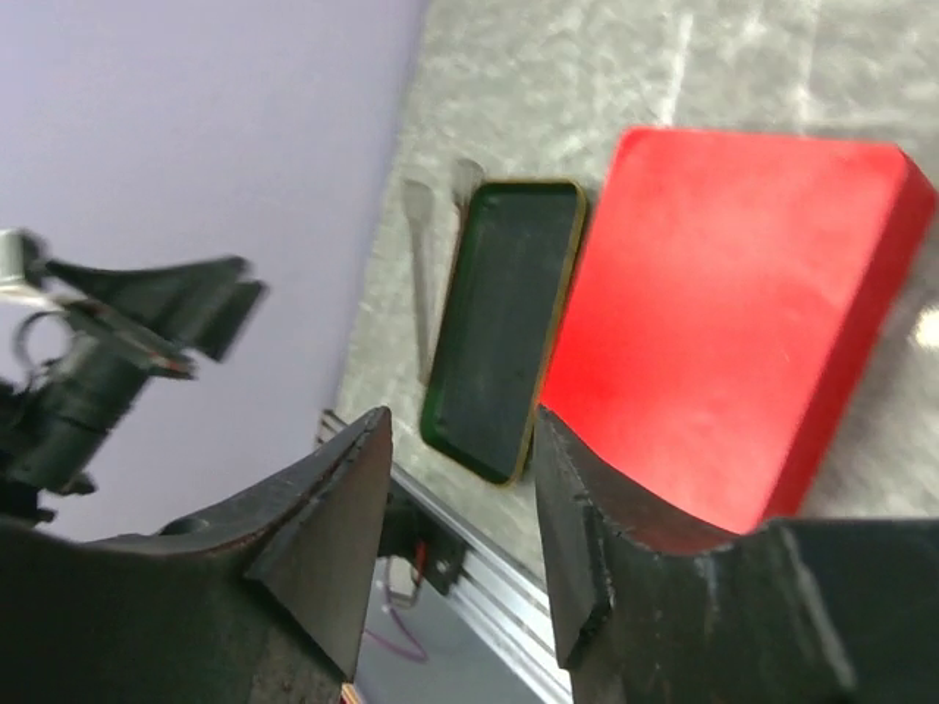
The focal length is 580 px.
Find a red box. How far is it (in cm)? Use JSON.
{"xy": [741, 270], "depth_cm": 36.5}
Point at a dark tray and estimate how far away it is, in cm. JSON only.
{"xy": [520, 238], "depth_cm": 63.0}
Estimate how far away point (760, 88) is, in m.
0.44
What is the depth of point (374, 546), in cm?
12.2
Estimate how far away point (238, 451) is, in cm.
85.1
